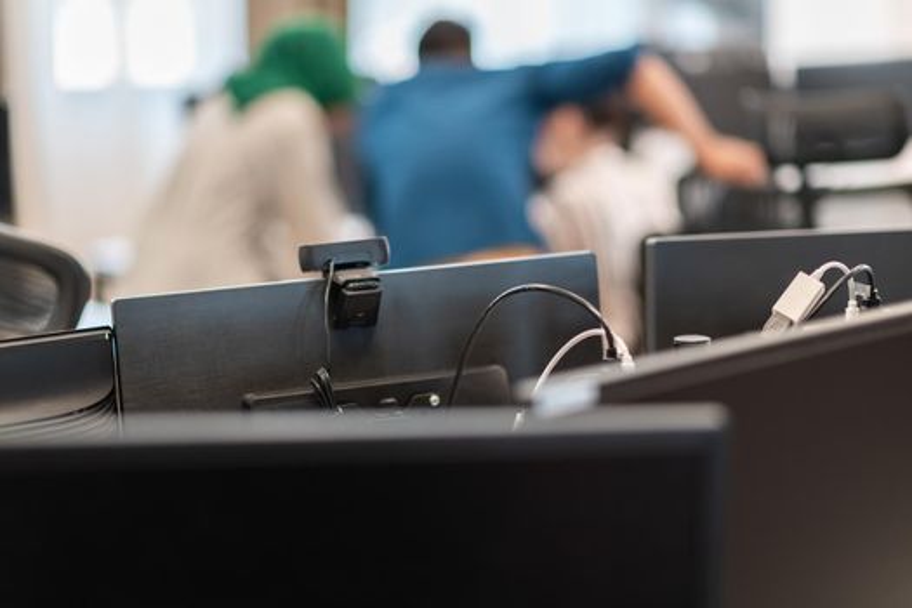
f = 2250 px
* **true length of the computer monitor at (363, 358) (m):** 0.54
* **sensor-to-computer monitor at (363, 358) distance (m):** 2.62
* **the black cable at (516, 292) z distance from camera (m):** 2.65
